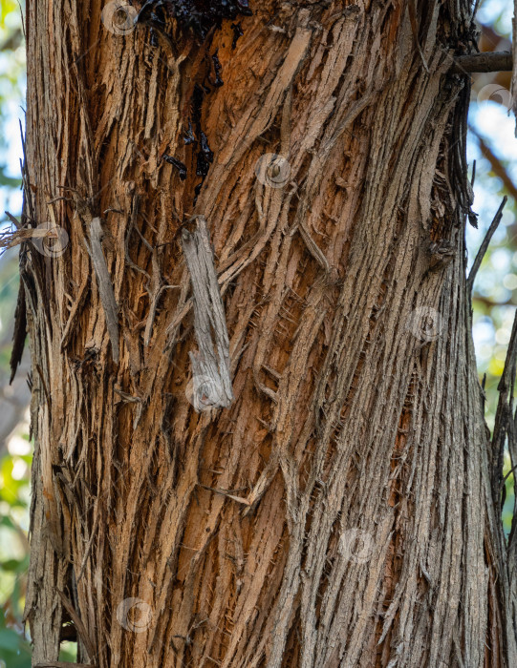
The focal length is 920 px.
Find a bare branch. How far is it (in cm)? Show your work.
Location: (484, 245)
Edge pixels: (468, 293), (506, 196)
Span in pixels = √((506 - 468)² + (293 - 196)²) = 104 px
Actual span ≈ 8.9 cm
Distance = focal length · actual span / span in pixels = 920 · 8.9 / 104 = 78.7 cm
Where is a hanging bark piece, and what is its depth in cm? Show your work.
Location: (206, 323)
Edge pixels: (197, 216), (214, 407)
Span in pixels = √((214 - 197)² + (407 - 216)²) = 192 px
Actual span ≈ 13.0 cm
Distance = focal length · actual span / span in pixels = 920 · 13.0 / 192 = 62.3 cm
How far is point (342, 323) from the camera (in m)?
0.66
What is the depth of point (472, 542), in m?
0.68
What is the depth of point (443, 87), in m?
0.70
